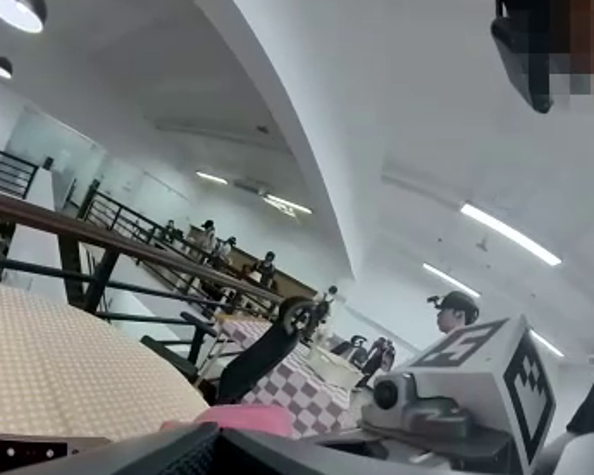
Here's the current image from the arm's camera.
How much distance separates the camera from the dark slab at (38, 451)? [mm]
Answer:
135 millimetres
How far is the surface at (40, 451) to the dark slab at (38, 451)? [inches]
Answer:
0.1 inches
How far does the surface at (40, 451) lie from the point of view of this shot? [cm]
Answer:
13.7 centimetres
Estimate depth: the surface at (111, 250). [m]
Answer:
0.997 metres
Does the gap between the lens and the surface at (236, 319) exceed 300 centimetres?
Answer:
no
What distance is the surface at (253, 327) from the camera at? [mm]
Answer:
1994 millimetres
